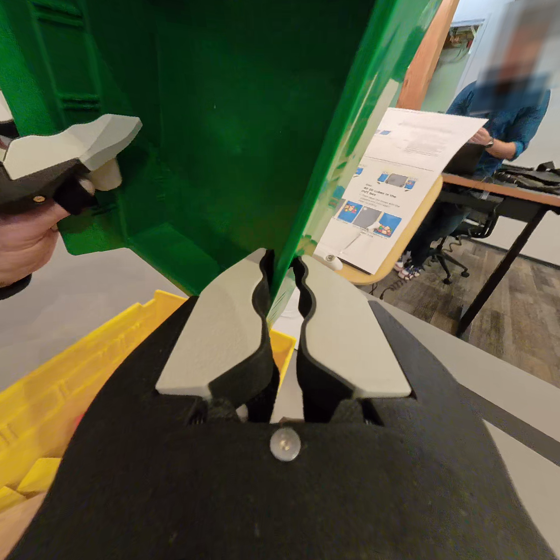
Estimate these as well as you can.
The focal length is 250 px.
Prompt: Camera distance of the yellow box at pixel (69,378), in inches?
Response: 10in

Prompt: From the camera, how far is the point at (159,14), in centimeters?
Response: 17cm

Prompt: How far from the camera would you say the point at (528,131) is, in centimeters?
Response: 135cm

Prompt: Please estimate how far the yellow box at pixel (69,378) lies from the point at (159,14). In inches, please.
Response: 13in

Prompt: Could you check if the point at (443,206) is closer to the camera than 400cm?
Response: yes

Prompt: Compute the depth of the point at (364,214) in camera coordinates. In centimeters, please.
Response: 39cm

